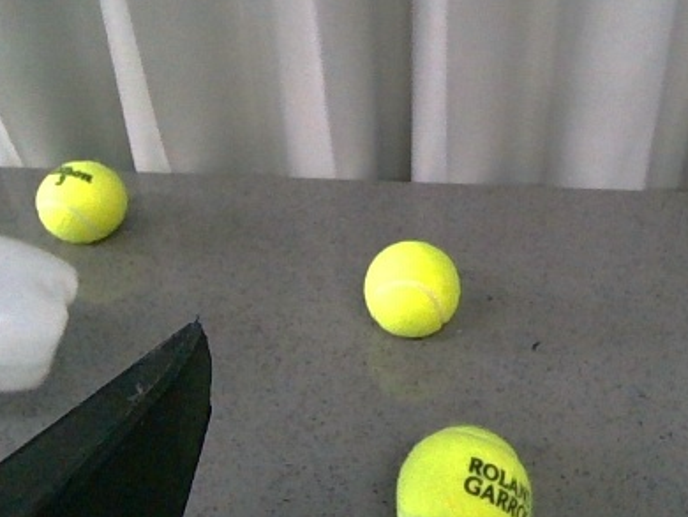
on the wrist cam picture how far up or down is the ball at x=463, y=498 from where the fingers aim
219 mm down.

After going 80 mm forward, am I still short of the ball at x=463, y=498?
Yes.

